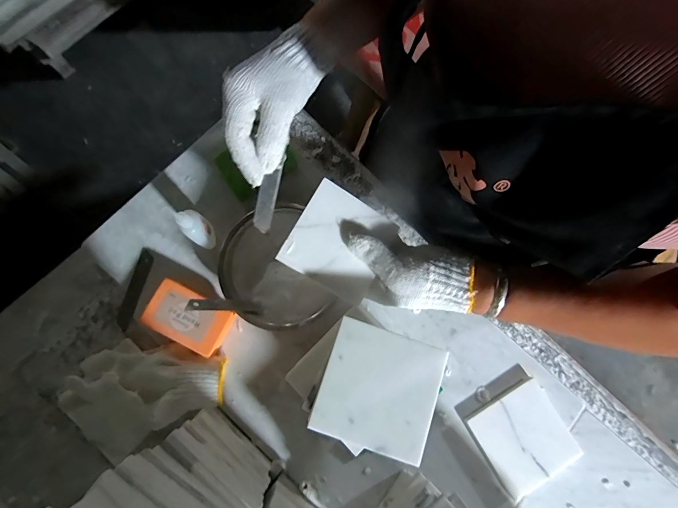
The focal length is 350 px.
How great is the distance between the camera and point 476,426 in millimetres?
423

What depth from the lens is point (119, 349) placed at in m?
0.418

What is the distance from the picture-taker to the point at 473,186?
0.248 m

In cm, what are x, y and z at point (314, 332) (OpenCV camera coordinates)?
(-3.1, 9.9, 44.3)

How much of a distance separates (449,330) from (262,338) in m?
0.239

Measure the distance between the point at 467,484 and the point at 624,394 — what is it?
1.175 metres

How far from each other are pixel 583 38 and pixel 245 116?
24.9 cm

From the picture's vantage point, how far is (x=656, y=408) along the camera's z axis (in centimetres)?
117.1

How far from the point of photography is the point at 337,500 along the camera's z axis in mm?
408

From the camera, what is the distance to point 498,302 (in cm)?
33.9

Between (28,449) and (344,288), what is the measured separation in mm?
415

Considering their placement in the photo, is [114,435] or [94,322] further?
[94,322]

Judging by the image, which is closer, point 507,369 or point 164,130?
point 507,369

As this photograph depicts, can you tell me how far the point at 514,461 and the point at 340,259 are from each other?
317mm

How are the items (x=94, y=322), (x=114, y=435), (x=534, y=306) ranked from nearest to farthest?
(x=534, y=306)
(x=114, y=435)
(x=94, y=322)

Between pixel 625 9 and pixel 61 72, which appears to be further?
pixel 61 72

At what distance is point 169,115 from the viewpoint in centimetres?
136.2

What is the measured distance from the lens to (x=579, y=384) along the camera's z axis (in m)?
0.457

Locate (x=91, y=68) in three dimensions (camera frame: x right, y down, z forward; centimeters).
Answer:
(-101.4, -75.9, 144.0)

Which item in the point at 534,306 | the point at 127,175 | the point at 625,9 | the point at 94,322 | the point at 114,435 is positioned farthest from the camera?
the point at 127,175

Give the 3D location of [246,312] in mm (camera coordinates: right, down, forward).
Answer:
(-107, 68, 408)

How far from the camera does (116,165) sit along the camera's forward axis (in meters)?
1.293

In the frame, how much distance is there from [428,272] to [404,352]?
0.080 meters
